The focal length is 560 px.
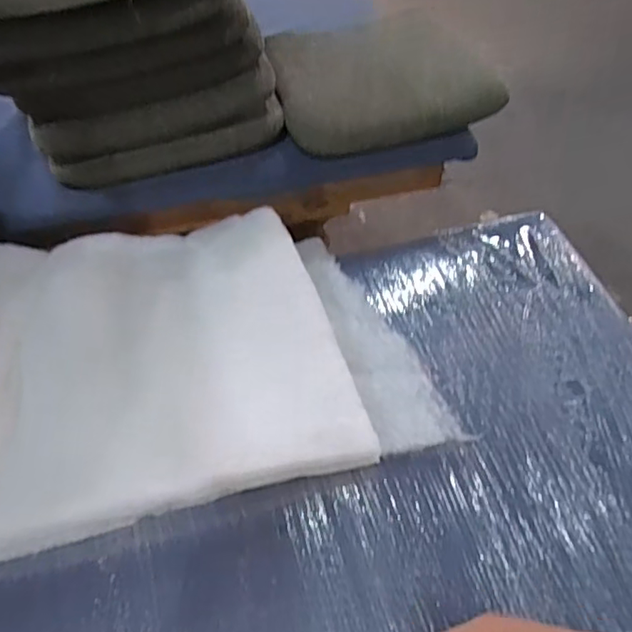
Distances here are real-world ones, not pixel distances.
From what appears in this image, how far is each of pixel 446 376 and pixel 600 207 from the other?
5.224 ft

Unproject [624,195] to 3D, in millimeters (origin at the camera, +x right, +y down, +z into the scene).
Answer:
(1169, -458, 2140)

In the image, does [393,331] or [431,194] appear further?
[431,194]

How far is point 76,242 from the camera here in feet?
3.212

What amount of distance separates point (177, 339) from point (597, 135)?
2022mm

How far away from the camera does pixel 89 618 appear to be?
2.266 ft

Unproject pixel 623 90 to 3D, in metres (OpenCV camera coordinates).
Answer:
(1.187, -0.870, 2.181)

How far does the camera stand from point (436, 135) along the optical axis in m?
1.071

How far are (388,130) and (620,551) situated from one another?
75.9cm

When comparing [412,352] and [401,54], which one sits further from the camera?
[401,54]

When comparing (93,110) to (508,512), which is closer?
(508,512)

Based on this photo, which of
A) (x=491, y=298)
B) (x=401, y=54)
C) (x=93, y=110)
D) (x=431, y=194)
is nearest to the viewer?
(x=93, y=110)

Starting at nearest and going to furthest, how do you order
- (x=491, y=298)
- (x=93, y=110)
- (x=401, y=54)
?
(x=93, y=110) → (x=491, y=298) → (x=401, y=54)

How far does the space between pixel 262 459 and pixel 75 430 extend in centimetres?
26.7

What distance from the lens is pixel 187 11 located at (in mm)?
842

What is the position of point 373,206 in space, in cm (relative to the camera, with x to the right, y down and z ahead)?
(21.7, -41.4, 213.1)

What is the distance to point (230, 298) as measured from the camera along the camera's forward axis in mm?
908

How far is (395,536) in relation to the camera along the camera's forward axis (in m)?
0.746

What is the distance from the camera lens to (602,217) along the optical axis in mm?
2117

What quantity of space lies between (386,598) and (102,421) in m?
0.451

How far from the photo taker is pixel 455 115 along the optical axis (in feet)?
3.436

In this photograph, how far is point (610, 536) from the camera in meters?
0.736

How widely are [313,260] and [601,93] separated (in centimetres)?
175.7
